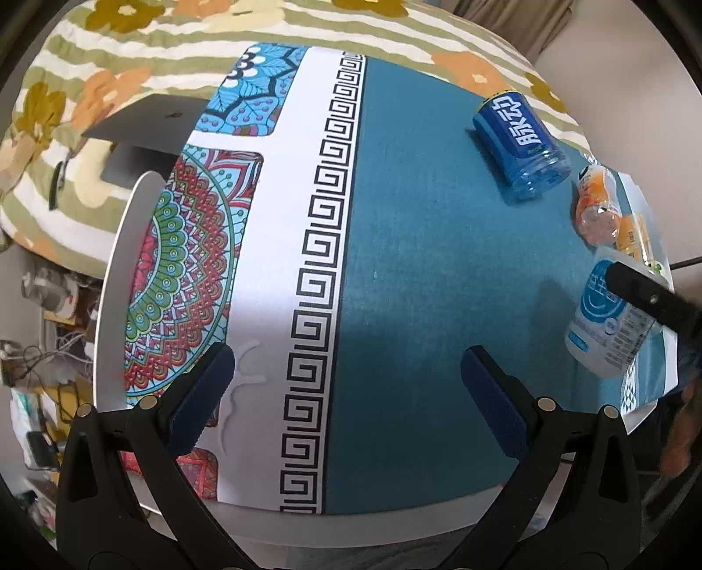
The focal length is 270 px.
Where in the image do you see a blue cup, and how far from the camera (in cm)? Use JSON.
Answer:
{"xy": [522, 140], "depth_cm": 16.5}

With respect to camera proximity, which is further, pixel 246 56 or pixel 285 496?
pixel 246 56

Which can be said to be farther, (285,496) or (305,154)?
(305,154)

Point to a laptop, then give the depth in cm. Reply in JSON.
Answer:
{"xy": [145, 132], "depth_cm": 26.8}

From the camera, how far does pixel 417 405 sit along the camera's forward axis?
14.9cm

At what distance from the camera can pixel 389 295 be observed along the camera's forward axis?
164mm

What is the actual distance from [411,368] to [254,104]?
9.00 inches

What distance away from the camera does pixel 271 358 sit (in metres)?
0.141

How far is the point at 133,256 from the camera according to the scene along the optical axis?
4.73 inches

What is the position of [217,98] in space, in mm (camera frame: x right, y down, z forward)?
(-111, -143, 175)

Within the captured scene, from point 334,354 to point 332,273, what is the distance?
0.154 feet

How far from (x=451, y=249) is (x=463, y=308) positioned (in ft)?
0.139

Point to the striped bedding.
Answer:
(66, 110)

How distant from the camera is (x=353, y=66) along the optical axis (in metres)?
0.215

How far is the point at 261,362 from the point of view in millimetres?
140

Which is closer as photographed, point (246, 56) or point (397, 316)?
point (397, 316)

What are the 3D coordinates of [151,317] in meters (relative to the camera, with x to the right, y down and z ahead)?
(-0.115, 0.028, 0.124)

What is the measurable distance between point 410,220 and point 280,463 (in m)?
0.176

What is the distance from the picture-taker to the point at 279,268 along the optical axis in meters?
0.155

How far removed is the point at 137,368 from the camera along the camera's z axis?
11.4 cm
